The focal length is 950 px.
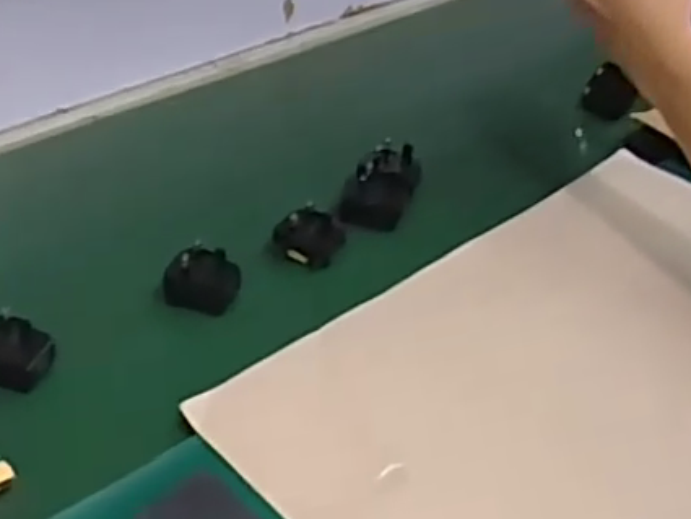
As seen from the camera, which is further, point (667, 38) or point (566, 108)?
point (566, 108)

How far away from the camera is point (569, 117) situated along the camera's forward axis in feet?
3.184

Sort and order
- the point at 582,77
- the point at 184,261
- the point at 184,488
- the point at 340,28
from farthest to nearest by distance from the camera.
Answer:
the point at 340,28, the point at 582,77, the point at 184,261, the point at 184,488

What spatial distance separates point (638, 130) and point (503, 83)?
14.0 centimetres

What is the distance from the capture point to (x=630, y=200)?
807 millimetres

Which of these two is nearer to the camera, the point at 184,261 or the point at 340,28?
the point at 184,261

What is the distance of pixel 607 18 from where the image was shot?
28.43 inches

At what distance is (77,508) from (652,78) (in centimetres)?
50.0

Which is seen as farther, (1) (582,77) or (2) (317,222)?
(1) (582,77)

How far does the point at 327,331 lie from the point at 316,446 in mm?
79

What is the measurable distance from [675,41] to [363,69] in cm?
44.1

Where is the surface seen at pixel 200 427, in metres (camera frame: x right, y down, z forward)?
(-0.089, 0.103, 0.578)

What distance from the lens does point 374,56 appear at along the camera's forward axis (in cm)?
105.5

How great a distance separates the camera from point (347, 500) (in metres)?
0.619

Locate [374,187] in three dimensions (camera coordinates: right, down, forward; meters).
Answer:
(0.024, -0.059, 0.778)

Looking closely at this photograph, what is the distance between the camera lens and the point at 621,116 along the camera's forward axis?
94.9cm

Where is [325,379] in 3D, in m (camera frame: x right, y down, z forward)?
(-0.013, 0.080, 0.634)

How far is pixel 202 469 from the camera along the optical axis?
54.8 cm

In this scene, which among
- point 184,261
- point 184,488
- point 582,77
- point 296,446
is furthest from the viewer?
point 582,77

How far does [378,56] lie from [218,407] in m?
0.574

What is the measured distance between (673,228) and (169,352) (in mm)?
407

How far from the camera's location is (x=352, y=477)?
0.612m

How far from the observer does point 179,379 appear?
0.745m
